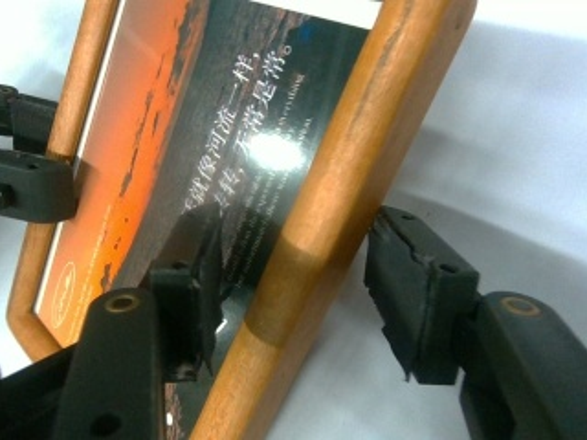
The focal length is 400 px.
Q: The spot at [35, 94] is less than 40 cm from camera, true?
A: yes
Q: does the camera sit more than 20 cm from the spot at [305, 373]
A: no
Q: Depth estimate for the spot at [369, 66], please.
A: 8.0 cm
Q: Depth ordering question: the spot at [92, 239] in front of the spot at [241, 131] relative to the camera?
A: no
